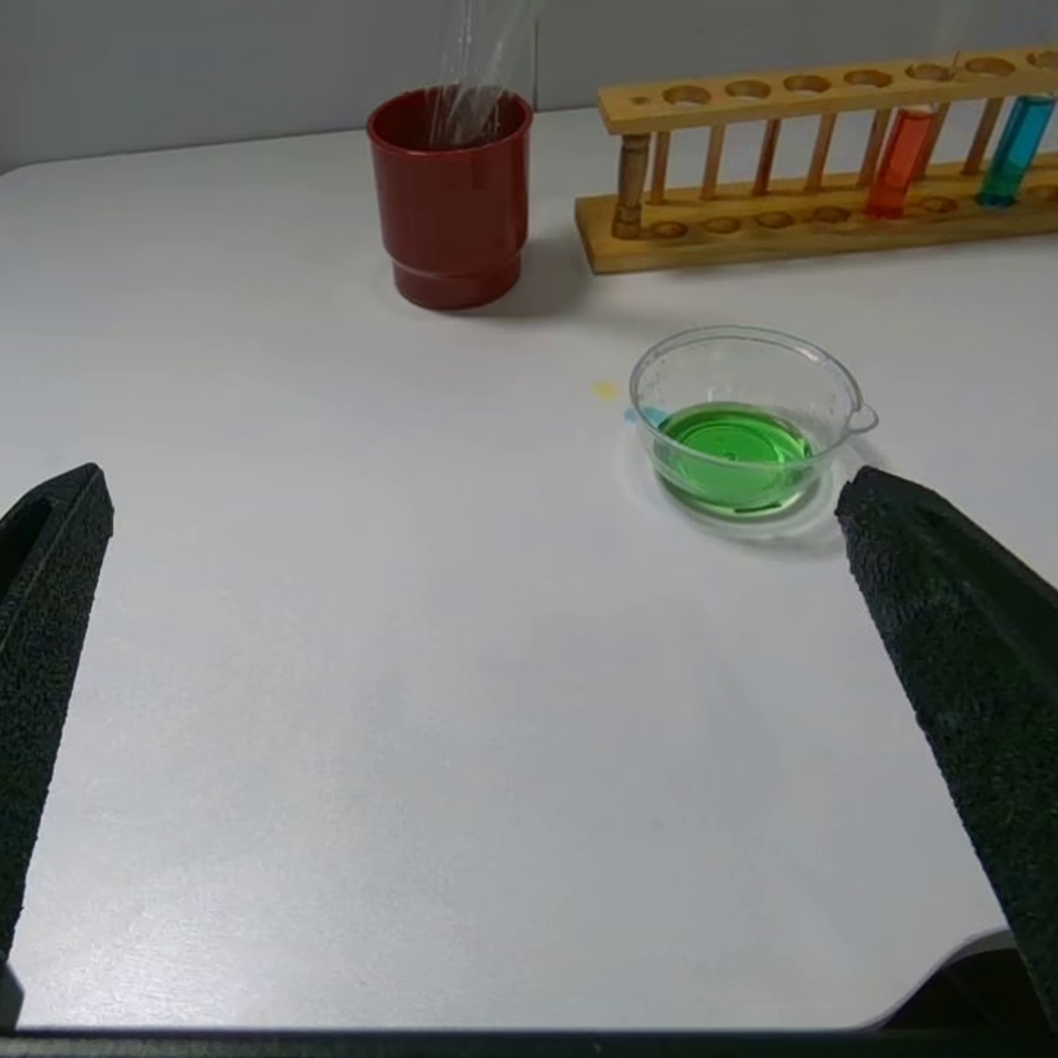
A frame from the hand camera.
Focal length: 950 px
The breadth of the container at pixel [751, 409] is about 8.8 centimetres.
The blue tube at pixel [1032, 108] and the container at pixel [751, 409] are 22.2 centimetres apart.
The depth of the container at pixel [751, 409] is 41.8 centimetres.
